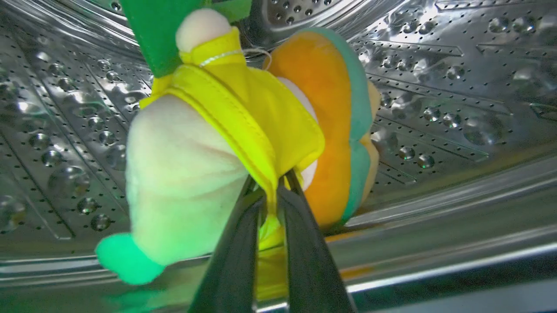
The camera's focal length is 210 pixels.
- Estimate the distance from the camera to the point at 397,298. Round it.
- roughly 8 centimeters
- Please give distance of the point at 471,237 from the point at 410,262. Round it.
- roughly 3 centimeters
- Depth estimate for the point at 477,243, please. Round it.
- roughly 8 centimeters
